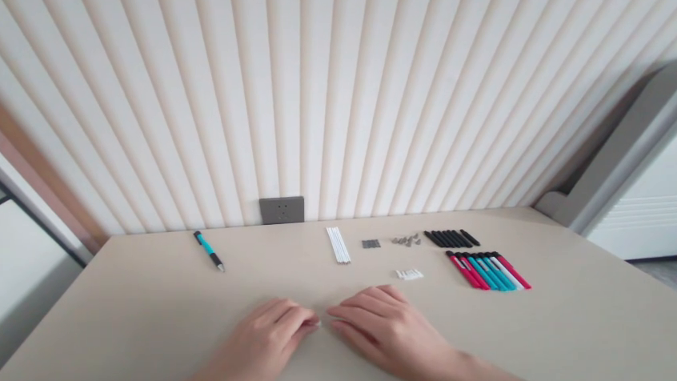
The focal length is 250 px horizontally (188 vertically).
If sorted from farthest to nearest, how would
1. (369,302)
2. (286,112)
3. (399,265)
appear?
(286,112)
(399,265)
(369,302)

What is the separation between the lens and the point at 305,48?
0.757 metres

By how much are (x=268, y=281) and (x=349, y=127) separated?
818 mm

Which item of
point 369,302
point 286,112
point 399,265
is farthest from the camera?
point 286,112

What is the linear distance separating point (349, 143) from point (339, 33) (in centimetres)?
51.5

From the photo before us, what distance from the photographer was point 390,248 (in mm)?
504

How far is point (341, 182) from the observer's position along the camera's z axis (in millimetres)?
1253

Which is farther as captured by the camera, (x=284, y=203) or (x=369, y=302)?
(x=284, y=203)

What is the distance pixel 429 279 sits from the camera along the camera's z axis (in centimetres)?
44.8

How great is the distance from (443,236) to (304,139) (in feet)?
2.362

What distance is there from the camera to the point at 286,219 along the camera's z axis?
0.530 meters

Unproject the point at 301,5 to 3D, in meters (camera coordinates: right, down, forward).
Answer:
(-0.109, -0.724, 0.664)

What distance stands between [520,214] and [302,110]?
778 millimetres

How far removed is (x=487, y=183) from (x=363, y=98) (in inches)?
22.96

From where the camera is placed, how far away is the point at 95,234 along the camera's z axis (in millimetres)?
479

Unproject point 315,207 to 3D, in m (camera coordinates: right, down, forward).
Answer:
(-0.131, 0.112, 1.328)

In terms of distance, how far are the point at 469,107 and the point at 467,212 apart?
335 mm

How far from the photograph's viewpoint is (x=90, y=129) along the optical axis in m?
0.826

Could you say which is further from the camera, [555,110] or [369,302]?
[555,110]

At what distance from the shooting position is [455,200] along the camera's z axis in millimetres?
620

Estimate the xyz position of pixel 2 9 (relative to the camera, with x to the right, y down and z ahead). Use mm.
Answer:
(-983, -699, 537)

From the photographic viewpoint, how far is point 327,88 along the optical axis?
873 mm
